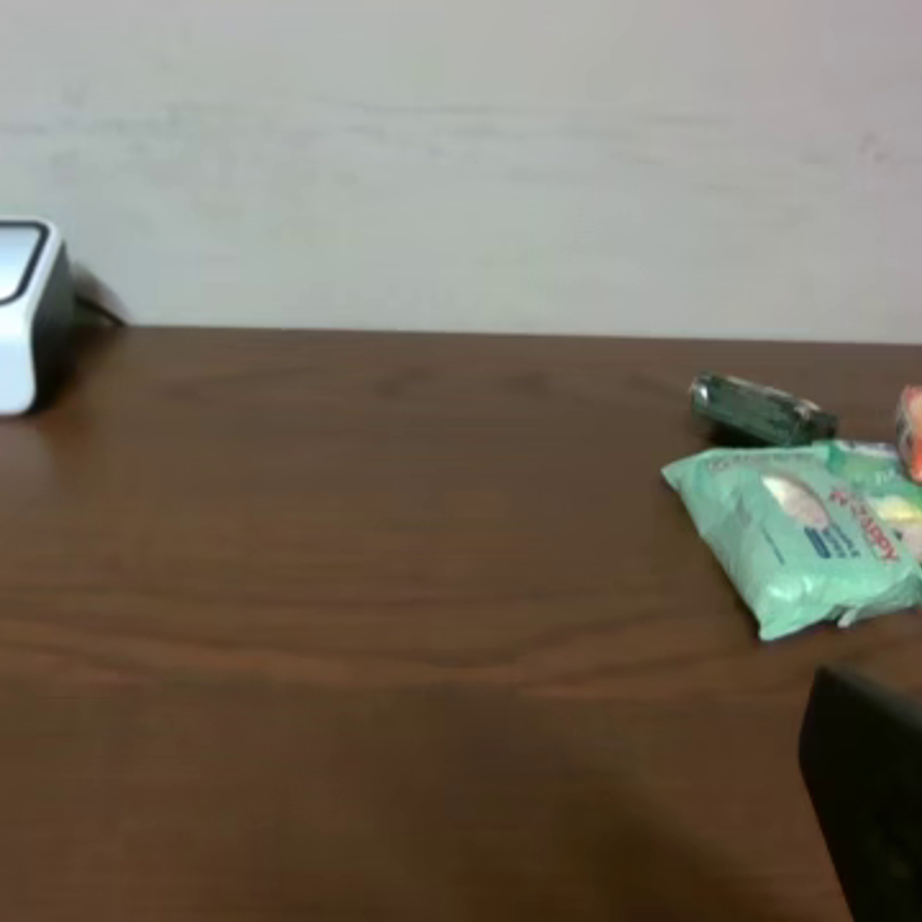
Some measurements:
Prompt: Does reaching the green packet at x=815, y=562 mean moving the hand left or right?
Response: right

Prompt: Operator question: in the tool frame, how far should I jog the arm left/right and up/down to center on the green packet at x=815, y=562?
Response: 190 millimetres to the right, 111 millimetres down

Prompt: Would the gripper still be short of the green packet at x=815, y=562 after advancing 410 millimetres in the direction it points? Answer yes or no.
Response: no

